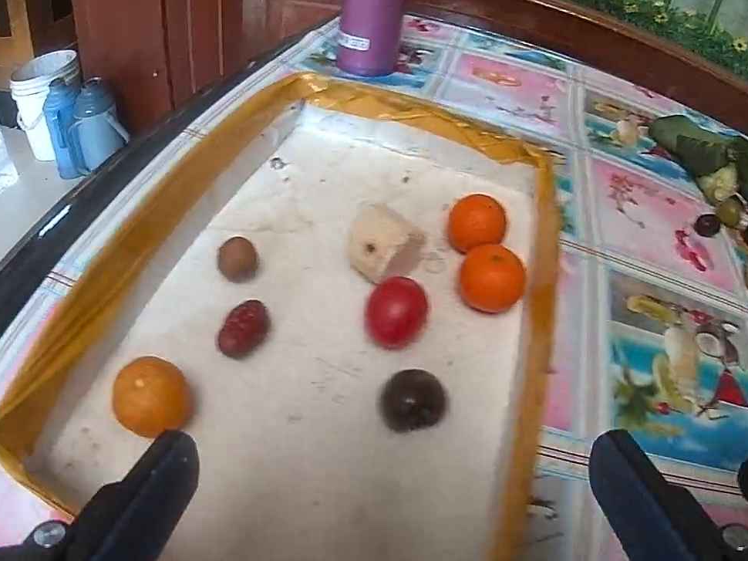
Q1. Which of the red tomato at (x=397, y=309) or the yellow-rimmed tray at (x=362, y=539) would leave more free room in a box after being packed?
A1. the red tomato

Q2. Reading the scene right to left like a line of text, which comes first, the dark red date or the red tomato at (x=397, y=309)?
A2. the red tomato

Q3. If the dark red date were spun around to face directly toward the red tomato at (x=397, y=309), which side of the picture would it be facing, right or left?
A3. right

